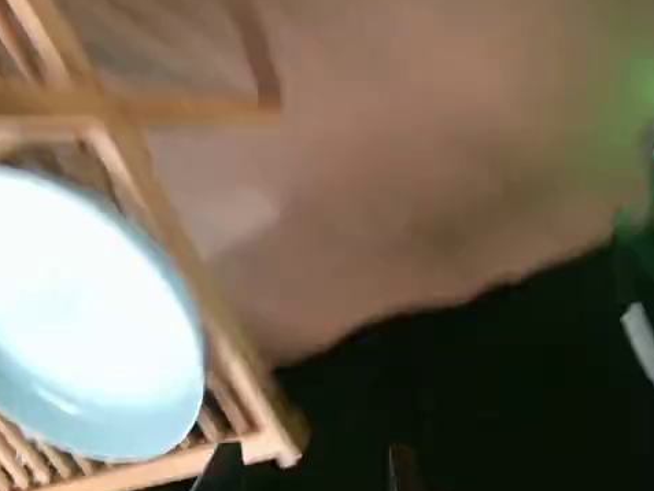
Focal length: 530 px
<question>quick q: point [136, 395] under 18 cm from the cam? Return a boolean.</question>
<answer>false</answer>
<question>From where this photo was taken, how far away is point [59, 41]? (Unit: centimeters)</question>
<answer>The depth is 27.3 cm.</answer>
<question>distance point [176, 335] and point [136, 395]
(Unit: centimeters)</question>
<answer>That's roughly 6.7 cm.</answer>
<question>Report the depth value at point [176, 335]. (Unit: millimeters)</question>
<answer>I'd estimate 294 mm.</answer>
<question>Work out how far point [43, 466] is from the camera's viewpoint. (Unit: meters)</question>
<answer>The camera is 0.384 m from point [43, 466].</answer>
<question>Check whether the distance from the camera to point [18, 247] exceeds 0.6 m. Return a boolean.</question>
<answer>false</answer>
